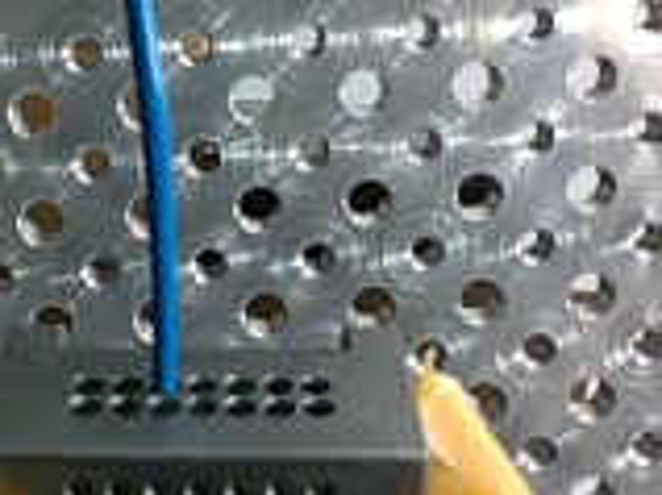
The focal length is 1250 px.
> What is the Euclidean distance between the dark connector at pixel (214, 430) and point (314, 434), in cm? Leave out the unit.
0.9
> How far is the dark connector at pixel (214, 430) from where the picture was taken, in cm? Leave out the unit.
11.2
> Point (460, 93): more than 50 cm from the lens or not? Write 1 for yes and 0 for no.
0
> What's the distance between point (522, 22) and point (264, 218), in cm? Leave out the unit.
5.8
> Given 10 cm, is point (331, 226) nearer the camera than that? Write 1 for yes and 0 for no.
0
